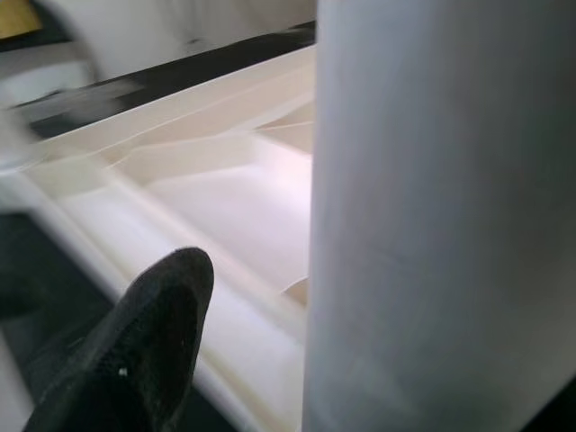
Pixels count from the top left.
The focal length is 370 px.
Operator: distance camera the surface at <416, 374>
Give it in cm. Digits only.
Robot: 6.4
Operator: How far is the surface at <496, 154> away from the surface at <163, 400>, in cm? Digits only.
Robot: 6.7
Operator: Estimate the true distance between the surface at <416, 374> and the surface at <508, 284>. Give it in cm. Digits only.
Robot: 2.3
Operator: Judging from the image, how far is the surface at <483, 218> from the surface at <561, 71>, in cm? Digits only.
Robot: 1.9
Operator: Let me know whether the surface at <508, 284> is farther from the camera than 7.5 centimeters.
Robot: Nope
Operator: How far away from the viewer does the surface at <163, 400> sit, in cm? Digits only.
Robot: 6.6
